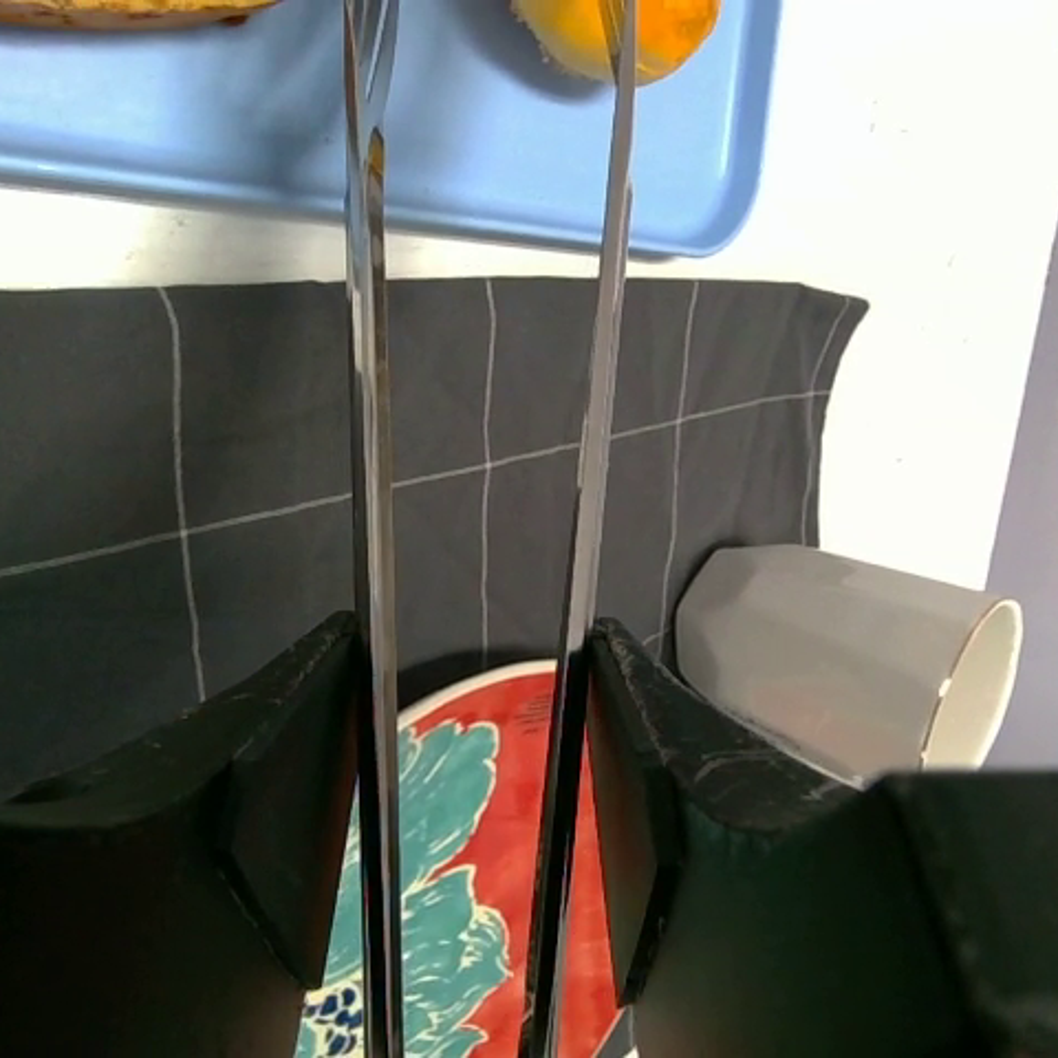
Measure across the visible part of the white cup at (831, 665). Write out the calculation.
True size: about 12.8 cm
Edge pixels: (677, 626), (1003, 710)
Apparent size = sqrt((1003 - 677)^2 + (710 - 626)^2) = 337 px
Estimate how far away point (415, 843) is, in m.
0.275
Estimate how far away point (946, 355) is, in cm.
48.9
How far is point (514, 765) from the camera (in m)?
0.296
